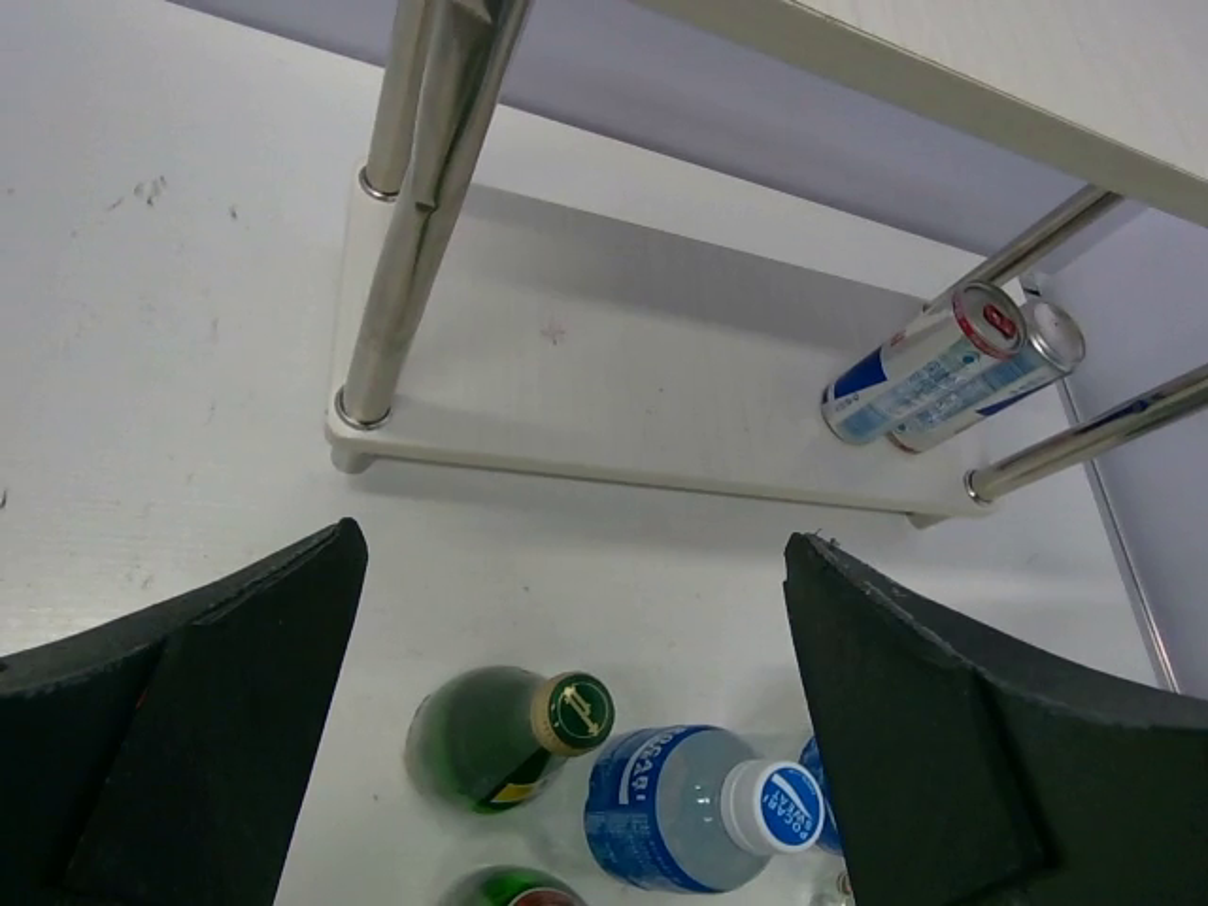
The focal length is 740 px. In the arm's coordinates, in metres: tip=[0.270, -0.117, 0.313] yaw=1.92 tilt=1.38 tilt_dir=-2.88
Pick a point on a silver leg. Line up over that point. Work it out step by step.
Silver leg: at (476, 36)
Going straight down, the gripper lands at: (357, 727)
Offset right in the picture ≈ -0.034 m (measured in the arm's xy plane; from this camera angle, the point appears right of the landing spot)
Offset up in the picture ≈ 0.141 m
Picture right, in the arm's axes = (cos(yaw), sin(yaw)) = (cos(1.92), sin(1.92)) = (-0.342, 0.940)
Picture up, in the arm's axes = (-sin(yaw), cos(yaw)) = (-0.940, -0.342)
Move = offset right × picture right + offset up × picture up = -0.034 × (-0.342, 0.940) + 0.141 × (-0.940, -0.342) = (-0.121, -0.080) m
Target = tip + move = (0.270, -0.117) + (-0.121, -0.080) = (0.149, -0.197) m
Distance to move = √((-0.121)² + (-0.080)²) = 0.145 m
Already lined up (within 0.02 m)? 0.145 ≥ 0.02, so no
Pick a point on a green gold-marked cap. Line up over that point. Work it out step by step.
Green gold-marked cap: at (572, 716)
Going straight down, the gripper lands at: (357, 727)
Offset right in the picture ≈ 0.047 m
Offset up in the picture ≈ -0.015 m
Picture right, in the arm's axes = (cos(yaw), sin(yaw)) = (cos(1.92), sin(1.92)) = (-0.342, 0.940)
Picture up, in the arm's axes = (-sin(yaw), cos(yaw)) = (-0.940, -0.342)
Move = offset right × picture right + offset up × picture up = 0.047 × (-0.342, 0.940) + (-0.015) × (-0.940, -0.342) = (-0.002, 0.049) m
Target = tip + move = (0.270, -0.117) + (-0.002, 0.049) = (0.268, -0.068) m
Distance to move = √((-0.002)² + 0.049²) = 0.049 m
Already lined up (within 0.02 m)? 0.049 ≥ 0.02, so no
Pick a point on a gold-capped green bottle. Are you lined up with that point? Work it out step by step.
Gold-capped green bottle: at (497, 731)
Going straight down, the gripper lands at: (357, 727)
Offset right in the picture ≈ 0.036 m
Offset up in the picture ≈ -0.014 m
Picture right, in the arm's axes = (cos(yaw), sin(yaw)) = (cos(1.92), sin(1.92)) = (-0.342, 0.940)
Picture up, in the arm's axes = (-sin(yaw), cos(yaw)) = (-0.940, -0.342)
Move = offset right × picture right + offset up × picture up = 0.036 × (-0.342, 0.940) + (-0.014) × (-0.940, -0.342) = (0.001, 0.039) m
Target = tip + move = (0.270, -0.117) + (0.001, 0.039) = (0.271, -0.078) m
Distance to move = √(0.001² + 0.039²) = 0.039 m
Lined up (within 0.02 m)? 0.039 ≥ 0.02, so no
